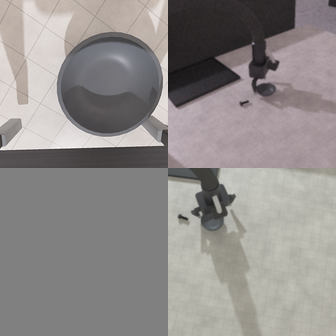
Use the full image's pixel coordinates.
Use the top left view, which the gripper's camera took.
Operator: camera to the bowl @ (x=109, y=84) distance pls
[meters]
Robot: 0.100
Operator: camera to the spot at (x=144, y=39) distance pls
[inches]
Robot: 3.9
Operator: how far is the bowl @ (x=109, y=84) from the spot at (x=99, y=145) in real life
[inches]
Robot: 2.6
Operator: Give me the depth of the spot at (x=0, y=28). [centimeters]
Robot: 9.0
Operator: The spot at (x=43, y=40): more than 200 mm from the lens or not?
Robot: no
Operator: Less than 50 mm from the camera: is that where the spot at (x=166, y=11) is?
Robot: no
